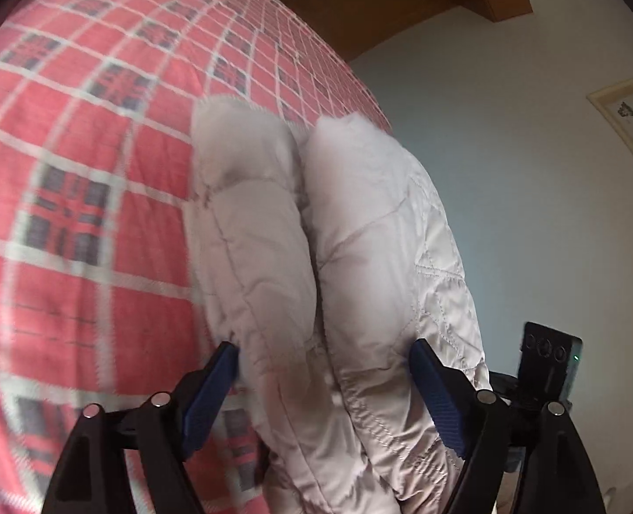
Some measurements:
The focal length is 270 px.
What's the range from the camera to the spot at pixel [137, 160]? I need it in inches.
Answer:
About 4.5 in.
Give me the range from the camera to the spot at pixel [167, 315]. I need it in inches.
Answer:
About 4.0 in.
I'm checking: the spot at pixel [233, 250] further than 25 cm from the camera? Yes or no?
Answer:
No.
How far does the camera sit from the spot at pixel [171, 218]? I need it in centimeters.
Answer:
About 12.2 cm.
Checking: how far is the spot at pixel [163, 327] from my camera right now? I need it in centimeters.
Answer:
About 9.9 cm.
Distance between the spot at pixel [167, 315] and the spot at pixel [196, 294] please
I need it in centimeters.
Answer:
About 1.9 cm.
